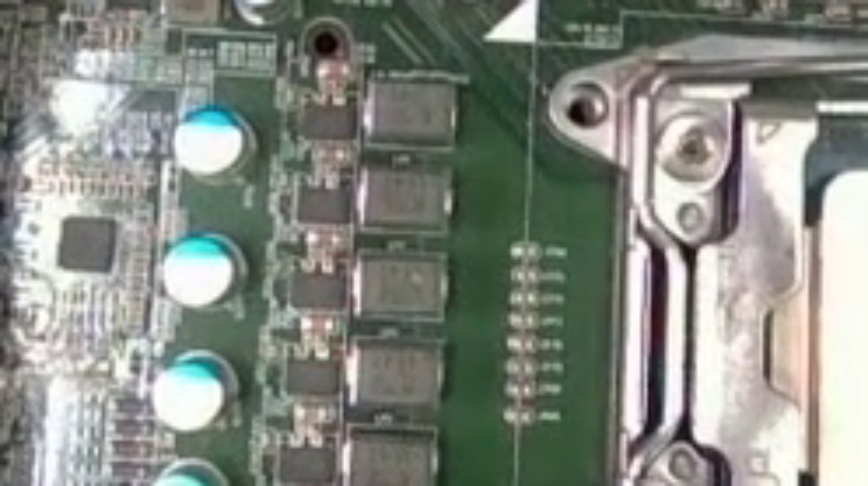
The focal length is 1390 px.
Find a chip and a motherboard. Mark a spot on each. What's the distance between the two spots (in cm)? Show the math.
Chip: at (407, 113), depth ≈ 16.6 cm
Motherboard: at (292, 117), depth ≈ 17.1 cm
Difference in the image plane ≈ 1.5 cm
Depth difference = 17.1 - 16.6 = 0.5 cm
Distance = √(difference in the image plane² + depth difference²) = √(1.5² + 0.5²) = 1.6 cm
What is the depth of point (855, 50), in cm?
17.7
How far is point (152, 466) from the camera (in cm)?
16.3
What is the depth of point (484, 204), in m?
0.172
